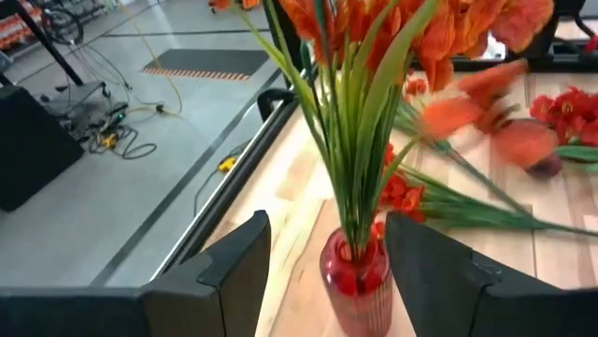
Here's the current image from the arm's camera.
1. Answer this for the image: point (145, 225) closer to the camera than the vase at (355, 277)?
no
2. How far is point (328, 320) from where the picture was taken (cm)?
29.7 centimeters
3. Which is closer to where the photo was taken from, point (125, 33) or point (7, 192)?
point (7, 192)
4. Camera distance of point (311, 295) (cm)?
31.8 centimeters
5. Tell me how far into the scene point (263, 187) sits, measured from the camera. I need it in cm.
44.1 centimeters
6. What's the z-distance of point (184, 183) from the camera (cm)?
178.4 centimeters
